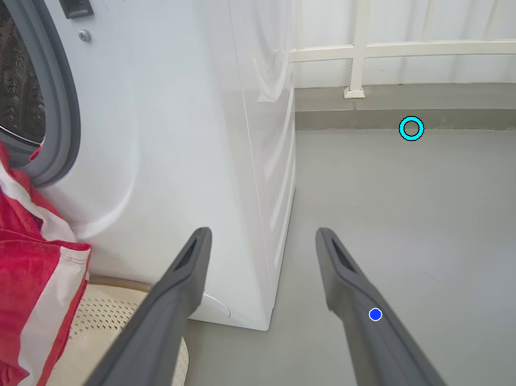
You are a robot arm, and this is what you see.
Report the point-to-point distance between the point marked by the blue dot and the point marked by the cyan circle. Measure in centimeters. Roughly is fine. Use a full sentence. The distance separating the point marked by the blue dot and the point marked by the cyan circle is roughly 105cm.
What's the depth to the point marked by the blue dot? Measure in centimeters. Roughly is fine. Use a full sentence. The camera sees the point marked by the blue dot at a depth of 7cm.
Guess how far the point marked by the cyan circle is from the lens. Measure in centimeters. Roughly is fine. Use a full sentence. Measured from the camera, the point marked by the cyan circle is 95cm away.
